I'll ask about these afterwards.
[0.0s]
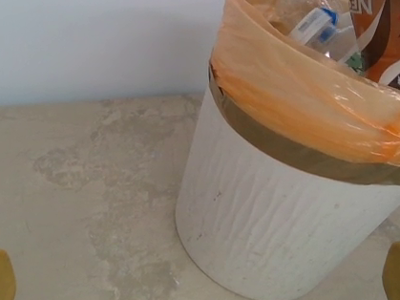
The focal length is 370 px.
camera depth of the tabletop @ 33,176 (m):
0.494
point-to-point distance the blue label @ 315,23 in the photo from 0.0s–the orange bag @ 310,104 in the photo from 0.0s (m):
0.100
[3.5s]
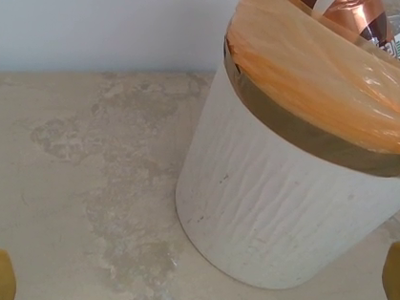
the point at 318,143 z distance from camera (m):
0.289
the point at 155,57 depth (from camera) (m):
0.695
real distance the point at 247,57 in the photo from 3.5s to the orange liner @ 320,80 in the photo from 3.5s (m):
0.069
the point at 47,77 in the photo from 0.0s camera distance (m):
0.613
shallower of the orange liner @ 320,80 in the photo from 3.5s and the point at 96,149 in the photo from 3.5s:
orange liner @ 320,80 in the photo from 3.5s
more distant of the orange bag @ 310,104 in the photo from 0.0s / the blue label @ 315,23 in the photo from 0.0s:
blue label
